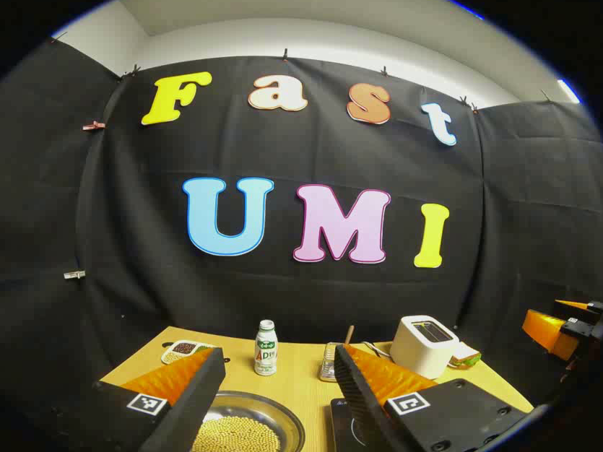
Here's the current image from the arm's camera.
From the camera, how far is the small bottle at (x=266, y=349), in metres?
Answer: about 0.522 m
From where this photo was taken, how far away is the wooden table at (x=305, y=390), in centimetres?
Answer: about 46.8 cm
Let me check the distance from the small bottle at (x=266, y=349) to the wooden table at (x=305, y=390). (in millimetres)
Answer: about 178 mm
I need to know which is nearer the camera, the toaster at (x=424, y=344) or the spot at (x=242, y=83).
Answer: the toaster at (x=424, y=344)
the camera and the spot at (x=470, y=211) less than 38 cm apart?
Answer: nope
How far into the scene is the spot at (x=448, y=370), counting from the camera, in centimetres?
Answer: about 47.4 cm
